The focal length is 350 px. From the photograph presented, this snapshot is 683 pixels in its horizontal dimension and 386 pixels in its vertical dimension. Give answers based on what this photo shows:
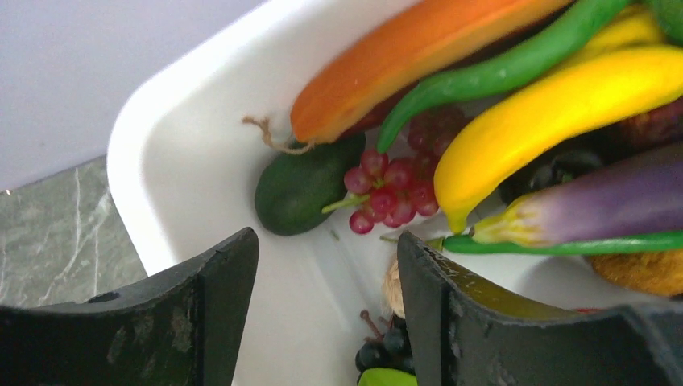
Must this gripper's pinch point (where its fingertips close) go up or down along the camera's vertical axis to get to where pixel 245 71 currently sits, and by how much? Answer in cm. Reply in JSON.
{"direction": "up", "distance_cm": 7.6}

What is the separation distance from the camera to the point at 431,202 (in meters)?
0.225

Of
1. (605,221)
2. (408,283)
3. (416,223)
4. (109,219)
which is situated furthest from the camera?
(109,219)

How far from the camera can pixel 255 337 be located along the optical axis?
7.12 inches

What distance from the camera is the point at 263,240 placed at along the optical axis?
0.243 meters

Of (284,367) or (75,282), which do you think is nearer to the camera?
(284,367)

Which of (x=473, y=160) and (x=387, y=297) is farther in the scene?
(x=387, y=297)

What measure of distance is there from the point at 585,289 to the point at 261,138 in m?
0.250

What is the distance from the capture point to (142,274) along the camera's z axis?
0.309 m

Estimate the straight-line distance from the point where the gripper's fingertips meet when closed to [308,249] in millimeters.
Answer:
129

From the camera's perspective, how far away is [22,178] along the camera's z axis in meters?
0.332

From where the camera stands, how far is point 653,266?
0.196m

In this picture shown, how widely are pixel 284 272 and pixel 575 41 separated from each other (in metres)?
0.220

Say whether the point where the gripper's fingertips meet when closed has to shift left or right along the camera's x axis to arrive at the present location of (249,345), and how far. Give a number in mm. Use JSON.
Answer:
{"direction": "left", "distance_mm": 40}

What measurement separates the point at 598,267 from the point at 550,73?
0.446 feet

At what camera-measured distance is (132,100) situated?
0.157 m

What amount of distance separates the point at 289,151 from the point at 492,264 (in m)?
0.171

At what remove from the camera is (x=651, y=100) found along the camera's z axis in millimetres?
172

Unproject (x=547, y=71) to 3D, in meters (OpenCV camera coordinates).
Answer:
(0.110, -0.066, 0.184)

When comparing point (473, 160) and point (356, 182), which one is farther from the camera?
point (356, 182)

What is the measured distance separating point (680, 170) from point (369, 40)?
0.533ft

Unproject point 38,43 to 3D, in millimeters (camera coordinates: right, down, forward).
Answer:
(-298, -150, 340)

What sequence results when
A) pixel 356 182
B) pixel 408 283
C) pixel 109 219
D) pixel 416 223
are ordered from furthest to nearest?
pixel 109 219 > pixel 416 223 > pixel 356 182 > pixel 408 283

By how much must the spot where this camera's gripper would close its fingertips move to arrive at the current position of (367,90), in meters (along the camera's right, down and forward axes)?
(0.021, -0.073, 0.036)

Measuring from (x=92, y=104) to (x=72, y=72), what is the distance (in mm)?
41

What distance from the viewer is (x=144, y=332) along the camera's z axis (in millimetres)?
64

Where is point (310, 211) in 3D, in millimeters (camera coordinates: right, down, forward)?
(-21, 11, 238)
